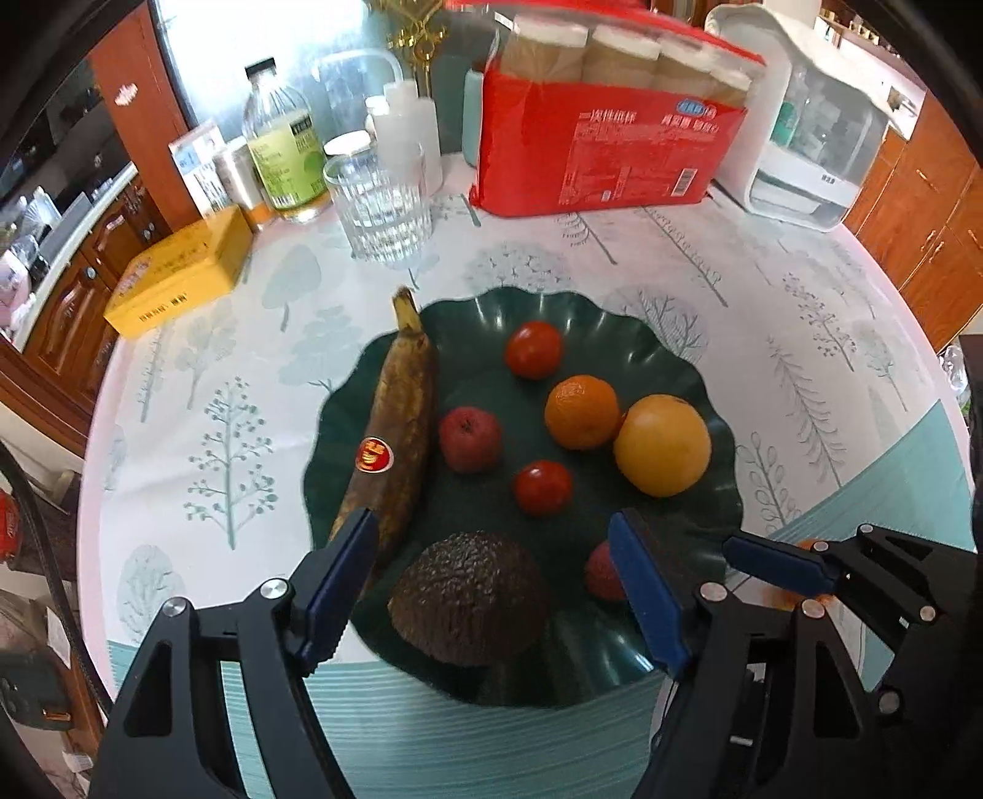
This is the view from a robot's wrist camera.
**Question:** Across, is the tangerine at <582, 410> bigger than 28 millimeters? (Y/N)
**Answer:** Y

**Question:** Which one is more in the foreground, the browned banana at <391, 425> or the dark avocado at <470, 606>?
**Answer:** the dark avocado

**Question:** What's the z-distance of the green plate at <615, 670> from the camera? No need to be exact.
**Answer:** approx. 143 millimeters

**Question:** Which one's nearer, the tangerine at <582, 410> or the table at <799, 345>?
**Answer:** the tangerine

